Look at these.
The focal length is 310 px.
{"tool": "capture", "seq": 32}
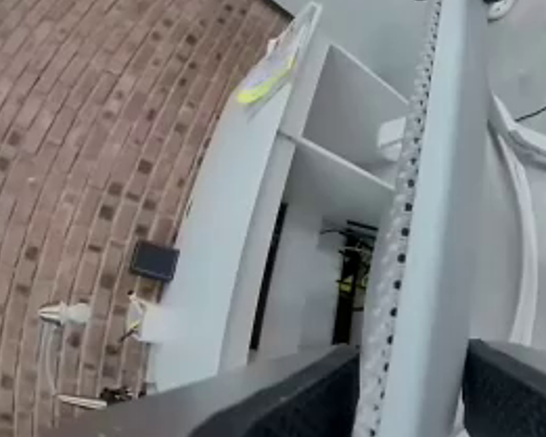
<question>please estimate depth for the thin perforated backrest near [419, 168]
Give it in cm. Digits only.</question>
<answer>7.0</answer>
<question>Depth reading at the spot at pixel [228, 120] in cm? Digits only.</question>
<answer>101.5</answer>
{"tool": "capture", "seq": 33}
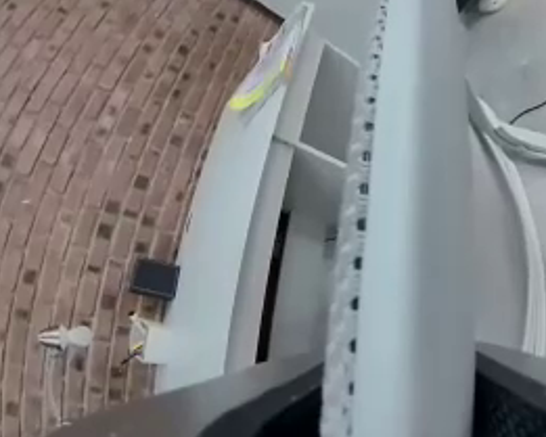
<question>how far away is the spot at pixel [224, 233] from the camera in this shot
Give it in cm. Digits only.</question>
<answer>64.3</answer>
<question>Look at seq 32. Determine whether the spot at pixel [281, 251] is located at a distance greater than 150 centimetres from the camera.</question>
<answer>no</answer>
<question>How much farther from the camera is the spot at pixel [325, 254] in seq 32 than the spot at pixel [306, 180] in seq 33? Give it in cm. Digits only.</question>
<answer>42.9</answer>
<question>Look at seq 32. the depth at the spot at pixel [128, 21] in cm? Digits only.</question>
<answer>107.7</answer>
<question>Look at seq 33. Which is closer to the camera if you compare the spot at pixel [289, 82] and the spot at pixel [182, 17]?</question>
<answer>spot at pixel [289, 82]</answer>
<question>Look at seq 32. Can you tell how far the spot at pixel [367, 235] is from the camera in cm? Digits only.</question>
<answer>125.9</answer>
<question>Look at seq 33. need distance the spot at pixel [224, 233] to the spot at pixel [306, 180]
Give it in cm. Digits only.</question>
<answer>27.3</answer>
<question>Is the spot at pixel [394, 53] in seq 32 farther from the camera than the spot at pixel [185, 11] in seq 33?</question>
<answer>yes</answer>
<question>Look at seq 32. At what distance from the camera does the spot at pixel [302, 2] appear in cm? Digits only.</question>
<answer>128.0</answer>
